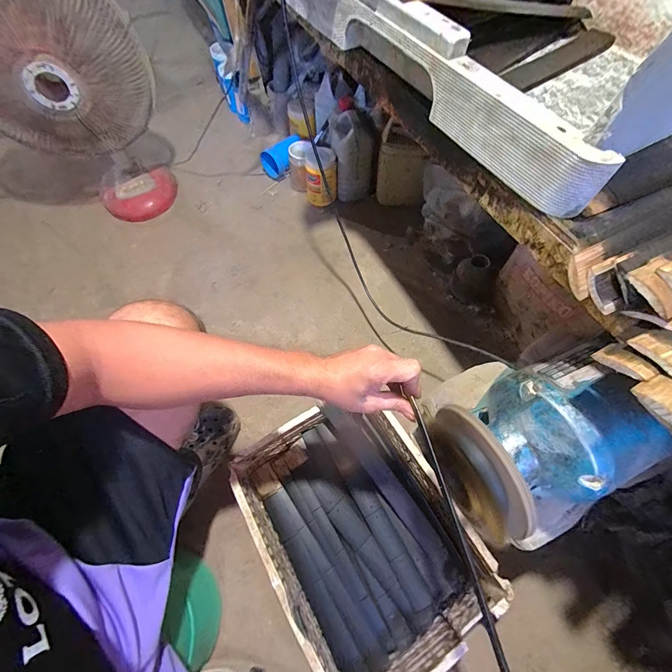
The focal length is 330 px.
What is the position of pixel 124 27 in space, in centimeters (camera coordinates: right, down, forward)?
(-45.3, -66.1, 70.6)

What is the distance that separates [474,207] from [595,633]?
33.39 inches

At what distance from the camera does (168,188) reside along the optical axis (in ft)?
3.492

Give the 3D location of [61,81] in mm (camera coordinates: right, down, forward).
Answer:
(-587, -544, 705)

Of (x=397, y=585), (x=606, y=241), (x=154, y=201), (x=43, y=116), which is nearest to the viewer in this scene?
(x=606, y=241)

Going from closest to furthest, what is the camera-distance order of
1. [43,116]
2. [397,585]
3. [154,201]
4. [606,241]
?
[606,241] < [397,585] < [43,116] < [154,201]

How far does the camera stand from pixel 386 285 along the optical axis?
0.943 metres

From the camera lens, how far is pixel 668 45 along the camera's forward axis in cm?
23.6

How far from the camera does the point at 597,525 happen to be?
59.7cm

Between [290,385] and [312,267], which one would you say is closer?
[290,385]

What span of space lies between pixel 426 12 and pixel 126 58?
0.731m

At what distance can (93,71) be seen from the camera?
0.719 m

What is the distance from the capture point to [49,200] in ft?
3.437

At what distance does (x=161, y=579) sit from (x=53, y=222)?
3.608ft

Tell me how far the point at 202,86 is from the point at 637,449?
5.703 ft

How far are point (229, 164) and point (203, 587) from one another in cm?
119.6

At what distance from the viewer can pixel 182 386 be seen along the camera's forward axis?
0.332 m

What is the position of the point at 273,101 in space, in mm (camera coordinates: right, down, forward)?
(-218, -826, 1159)

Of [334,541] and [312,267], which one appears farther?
[312,267]

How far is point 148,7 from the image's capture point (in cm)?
160.2

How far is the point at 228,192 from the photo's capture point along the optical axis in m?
1.106

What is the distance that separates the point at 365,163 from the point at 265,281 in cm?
46.4

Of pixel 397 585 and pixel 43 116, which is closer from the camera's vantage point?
pixel 397 585
